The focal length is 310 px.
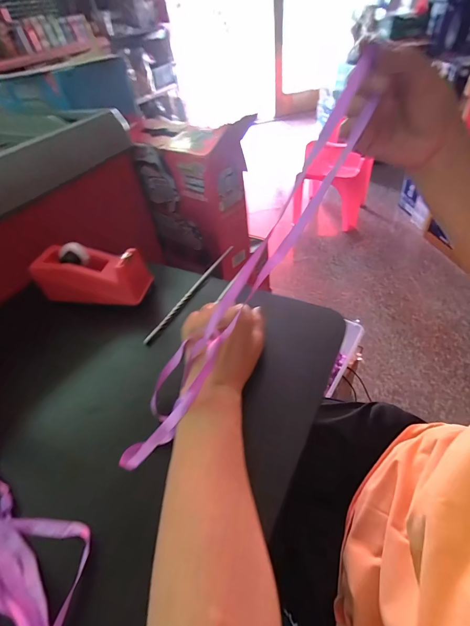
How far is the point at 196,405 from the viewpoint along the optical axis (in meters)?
0.266

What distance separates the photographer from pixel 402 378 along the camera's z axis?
1168 mm

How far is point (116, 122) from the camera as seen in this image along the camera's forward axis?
59.4cm

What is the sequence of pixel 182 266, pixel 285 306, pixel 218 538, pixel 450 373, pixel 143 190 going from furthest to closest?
1. pixel 450 373
2. pixel 182 266
3. pixel 143 190
4. pixel 285 306
5. pixel 218 538

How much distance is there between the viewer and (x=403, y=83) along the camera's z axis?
0.255 meters

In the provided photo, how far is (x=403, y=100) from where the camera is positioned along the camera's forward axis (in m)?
0.264

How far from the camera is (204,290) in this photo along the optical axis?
45.3 centimetres

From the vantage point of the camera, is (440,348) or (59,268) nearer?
(59,268)

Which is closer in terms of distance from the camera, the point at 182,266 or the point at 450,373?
the point at 182,266

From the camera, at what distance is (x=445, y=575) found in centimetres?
20.8

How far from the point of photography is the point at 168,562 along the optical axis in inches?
6.98

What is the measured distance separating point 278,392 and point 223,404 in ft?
0.495

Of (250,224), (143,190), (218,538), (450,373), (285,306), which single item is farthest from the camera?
(250,224)

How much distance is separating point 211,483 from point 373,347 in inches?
47.31

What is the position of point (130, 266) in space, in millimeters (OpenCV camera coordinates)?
(-141, -63, 412)

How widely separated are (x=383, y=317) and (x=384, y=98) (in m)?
1.298

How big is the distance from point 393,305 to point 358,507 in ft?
4.211

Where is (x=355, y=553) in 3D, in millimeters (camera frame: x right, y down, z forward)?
(130, 260, 331)

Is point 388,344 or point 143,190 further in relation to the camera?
point 388,344

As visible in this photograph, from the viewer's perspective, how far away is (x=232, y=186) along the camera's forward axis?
1.988ft

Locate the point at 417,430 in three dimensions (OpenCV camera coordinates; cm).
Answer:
(26.5, 17.0, 44.3)

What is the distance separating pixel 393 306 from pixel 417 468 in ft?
4.074

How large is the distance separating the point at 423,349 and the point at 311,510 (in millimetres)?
1054
